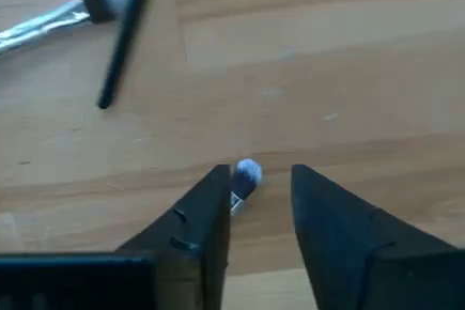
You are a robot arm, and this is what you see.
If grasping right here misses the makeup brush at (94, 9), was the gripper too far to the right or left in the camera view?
Right
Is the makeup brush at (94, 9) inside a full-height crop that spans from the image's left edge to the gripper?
Yes
